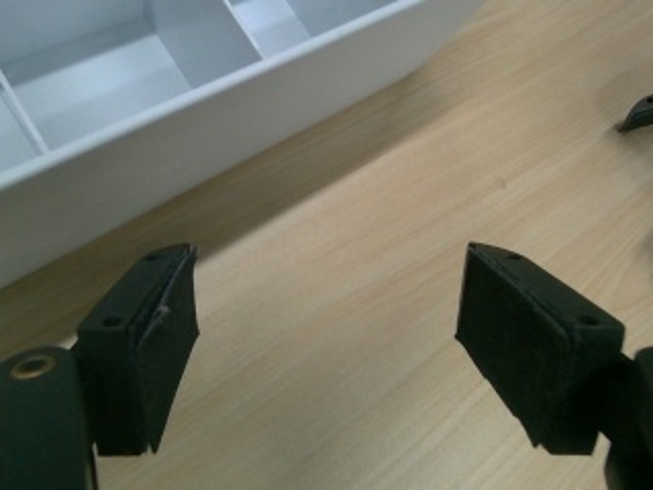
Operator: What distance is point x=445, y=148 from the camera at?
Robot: 0.215 m.
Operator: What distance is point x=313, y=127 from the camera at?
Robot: 0.190 m.
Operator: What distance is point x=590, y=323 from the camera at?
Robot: 0.072 m.
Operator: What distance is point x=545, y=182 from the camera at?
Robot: 0.234 m.
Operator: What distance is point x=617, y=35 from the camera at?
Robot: 0.289 m.
